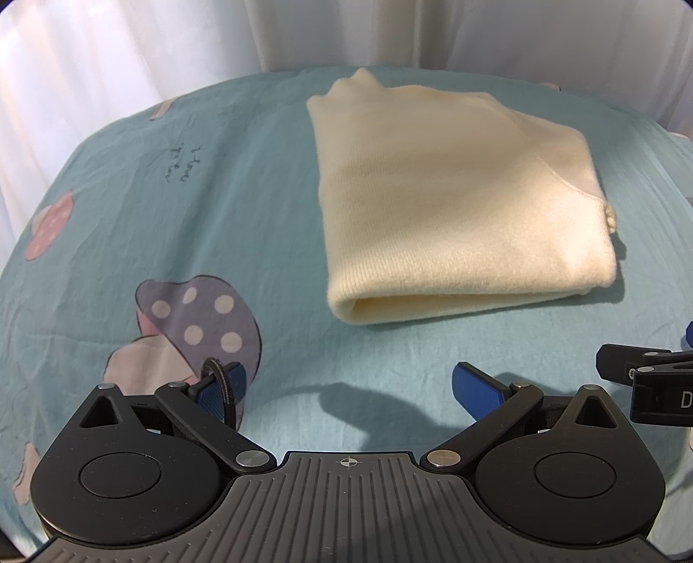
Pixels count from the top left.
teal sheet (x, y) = x=217, y=225
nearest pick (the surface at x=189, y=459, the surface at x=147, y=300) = the surface at x=189, y=459
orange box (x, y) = not in the image
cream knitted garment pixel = x=455, y=204
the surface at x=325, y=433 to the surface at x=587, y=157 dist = 30.1 cm
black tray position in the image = not in the image
